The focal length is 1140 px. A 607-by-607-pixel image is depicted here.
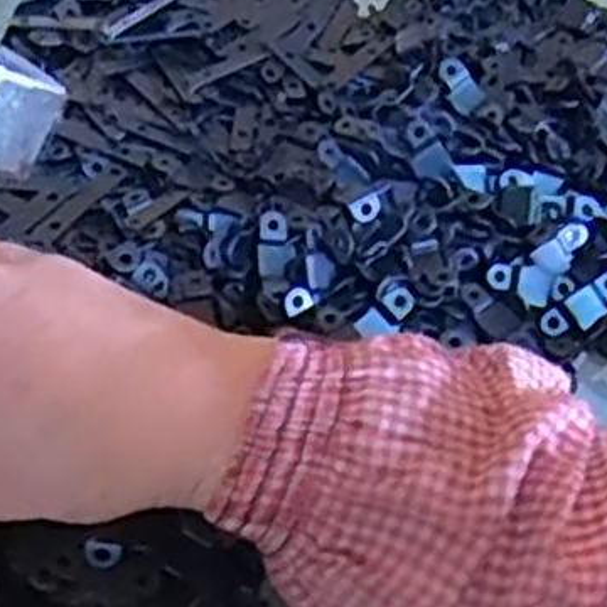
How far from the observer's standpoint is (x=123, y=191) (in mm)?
445

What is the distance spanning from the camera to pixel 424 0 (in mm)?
564

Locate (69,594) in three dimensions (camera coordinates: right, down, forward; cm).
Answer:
(-7.2, 8.9, 34.2)

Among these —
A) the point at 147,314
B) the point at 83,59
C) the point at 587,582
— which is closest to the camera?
the point at 587,582

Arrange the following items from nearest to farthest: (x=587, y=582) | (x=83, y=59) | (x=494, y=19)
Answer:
(x=587, y=582)
(x=83, y=59)
(x=494, y=19)

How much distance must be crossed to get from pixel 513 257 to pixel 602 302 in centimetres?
3.7

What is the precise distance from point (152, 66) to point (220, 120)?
0.039 meters

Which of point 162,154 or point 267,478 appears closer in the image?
point 267,478

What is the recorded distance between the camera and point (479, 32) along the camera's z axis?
53.0cm

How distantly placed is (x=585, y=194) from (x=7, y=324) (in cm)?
24.5

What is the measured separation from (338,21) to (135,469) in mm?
298

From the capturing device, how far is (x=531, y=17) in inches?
21.98

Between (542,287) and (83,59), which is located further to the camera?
(83,59)

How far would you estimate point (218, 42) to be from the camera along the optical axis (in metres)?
0.506

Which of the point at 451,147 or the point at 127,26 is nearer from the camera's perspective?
the point at 451,147

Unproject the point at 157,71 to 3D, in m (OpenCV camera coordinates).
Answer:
(-0.062, -0.098, 0.491)

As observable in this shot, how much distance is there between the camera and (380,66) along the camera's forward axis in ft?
1.677

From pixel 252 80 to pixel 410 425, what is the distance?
23.3 centimetres

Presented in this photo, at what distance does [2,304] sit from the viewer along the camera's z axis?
1.021 feet

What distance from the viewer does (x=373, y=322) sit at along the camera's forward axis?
1.338 feet

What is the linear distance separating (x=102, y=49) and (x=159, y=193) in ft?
0.288

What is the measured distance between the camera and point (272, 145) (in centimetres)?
47.7

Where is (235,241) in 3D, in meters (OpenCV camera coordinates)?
(-0.025, -0.022, 0.416)
